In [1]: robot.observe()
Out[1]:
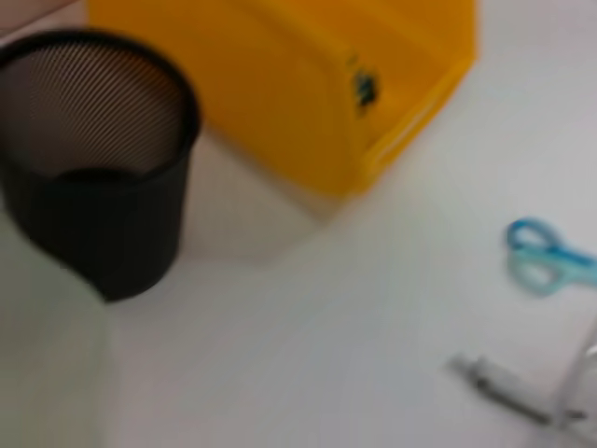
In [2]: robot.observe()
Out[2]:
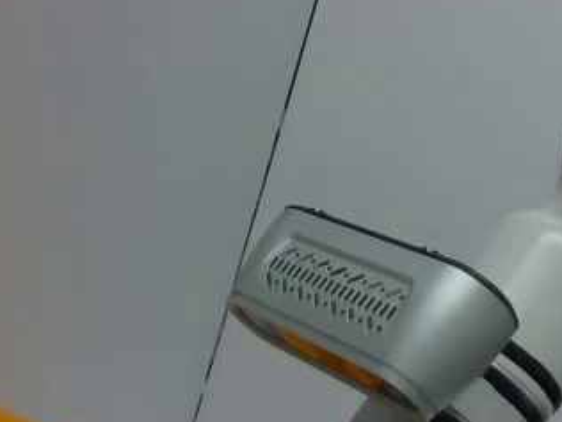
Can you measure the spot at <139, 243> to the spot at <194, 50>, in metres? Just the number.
0.147
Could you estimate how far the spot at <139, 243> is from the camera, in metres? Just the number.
0.792
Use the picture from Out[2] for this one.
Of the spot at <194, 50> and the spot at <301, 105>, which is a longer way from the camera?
spot at <301, 105>
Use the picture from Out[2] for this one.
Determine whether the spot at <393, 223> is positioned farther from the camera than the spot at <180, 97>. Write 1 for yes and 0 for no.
1
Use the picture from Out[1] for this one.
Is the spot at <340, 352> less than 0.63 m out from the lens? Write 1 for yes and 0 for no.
1
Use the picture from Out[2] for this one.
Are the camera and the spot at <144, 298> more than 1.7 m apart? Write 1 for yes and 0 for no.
0
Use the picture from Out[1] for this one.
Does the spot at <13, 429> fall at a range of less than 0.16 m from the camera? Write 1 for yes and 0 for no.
0
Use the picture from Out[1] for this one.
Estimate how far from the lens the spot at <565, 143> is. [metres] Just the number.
0.419
